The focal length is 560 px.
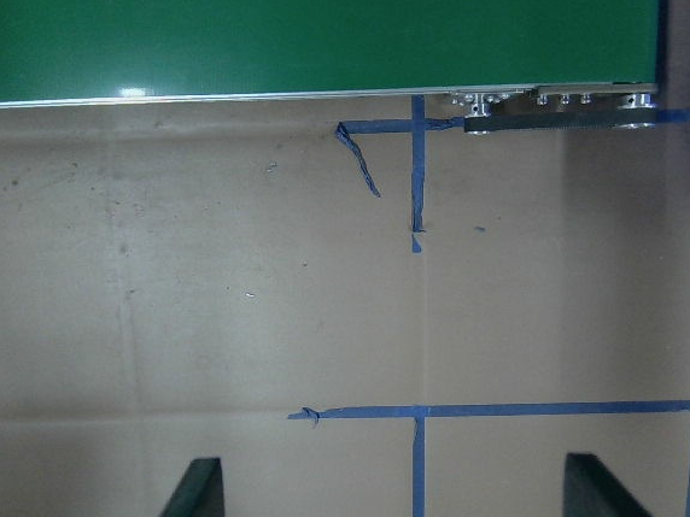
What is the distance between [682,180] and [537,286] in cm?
14.0

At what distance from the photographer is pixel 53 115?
0.451m

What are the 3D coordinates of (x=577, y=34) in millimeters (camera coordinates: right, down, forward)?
(150, -145, 363)

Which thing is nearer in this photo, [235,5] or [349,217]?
[235,5]

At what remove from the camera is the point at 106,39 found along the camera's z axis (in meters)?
0.374

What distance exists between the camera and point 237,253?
0.465 metres

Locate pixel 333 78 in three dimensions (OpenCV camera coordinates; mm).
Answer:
(-8, -119, 372)

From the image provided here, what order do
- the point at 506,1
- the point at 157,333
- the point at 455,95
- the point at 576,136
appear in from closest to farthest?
the point at 506,1, the point at 455,95, the point at 576,136, the point at 157,333

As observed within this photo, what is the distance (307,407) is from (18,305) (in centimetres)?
26.0

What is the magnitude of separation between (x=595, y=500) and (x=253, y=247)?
369 mm

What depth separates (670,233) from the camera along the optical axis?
0.451 meters

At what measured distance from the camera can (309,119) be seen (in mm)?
446

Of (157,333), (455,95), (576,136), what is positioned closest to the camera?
(455,95)

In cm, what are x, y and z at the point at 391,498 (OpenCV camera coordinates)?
(4.1, 21.2, 49.3)

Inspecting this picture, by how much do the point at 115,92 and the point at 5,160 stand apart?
0.493 feet

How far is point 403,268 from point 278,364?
0.443 feet

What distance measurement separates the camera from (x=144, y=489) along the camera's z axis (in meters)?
0.500

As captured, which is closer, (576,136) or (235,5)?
(235,5)

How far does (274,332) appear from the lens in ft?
1.555

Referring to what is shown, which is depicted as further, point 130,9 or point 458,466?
point 458,466

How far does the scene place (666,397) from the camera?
18.56 inches

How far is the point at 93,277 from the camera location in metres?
0.472

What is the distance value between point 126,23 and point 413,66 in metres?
0.191
